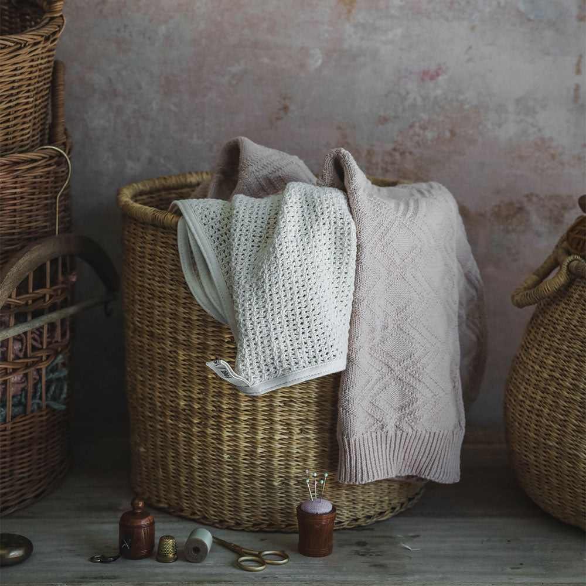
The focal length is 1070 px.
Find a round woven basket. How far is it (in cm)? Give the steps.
Location: (205, 410)
Edges: (118, 199), (296, 527)
Size in the image = √((296 − 118)² + (527 − 199)²) = 373 px
Actual size ≈ 33.5 cm
Distance from the camera = focal length × actual size / size in the image = 1070 × 33.5 / 373 = 96.1 cm
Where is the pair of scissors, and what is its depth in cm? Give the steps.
Location: (253, 556)
Edges: (214, 540), (285, 563)
Size in the image = √((285 − 214)² + (563 − 540)²) = 75 px
Actual size ≈ 6.4 cm
Distance from the camera = focal length × actual size / size in the image = 1070 × 6.4 / 75 = 91.3 cm
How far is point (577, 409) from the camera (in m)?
0.929
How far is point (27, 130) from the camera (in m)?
0.986
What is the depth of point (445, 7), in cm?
114.8
